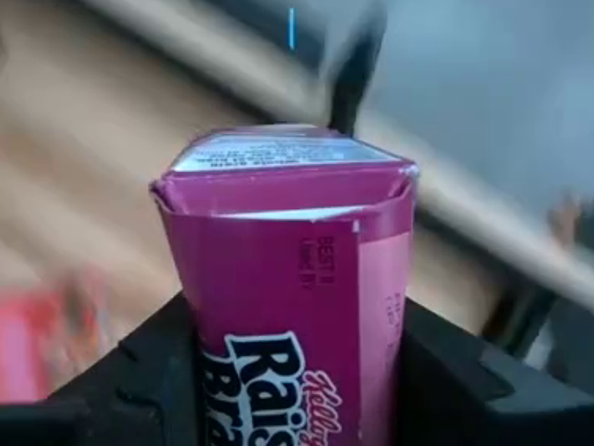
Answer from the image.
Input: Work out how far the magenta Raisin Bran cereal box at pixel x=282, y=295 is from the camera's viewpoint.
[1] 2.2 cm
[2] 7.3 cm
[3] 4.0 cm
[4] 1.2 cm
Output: [2] 7.3 cm
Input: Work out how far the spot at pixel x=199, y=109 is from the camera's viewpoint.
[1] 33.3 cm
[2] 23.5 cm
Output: [1] 33.3 cm
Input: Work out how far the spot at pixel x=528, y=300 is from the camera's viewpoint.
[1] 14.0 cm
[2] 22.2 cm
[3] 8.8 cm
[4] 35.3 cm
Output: [4] 35.3 cm
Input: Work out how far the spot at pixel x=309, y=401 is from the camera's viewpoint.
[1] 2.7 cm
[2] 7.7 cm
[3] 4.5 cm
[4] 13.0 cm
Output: [2] 7.7 cm
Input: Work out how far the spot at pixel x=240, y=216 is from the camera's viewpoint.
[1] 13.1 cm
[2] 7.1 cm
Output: [2] 7.1 cm
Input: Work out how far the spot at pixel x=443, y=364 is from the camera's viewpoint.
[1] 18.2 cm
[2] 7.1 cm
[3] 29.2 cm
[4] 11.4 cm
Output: [2] 7.1 cm
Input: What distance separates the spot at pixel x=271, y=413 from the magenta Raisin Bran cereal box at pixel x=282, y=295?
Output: 1.9 cm.
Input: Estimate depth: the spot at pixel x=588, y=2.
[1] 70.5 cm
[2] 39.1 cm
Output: [2] 39.1 cm
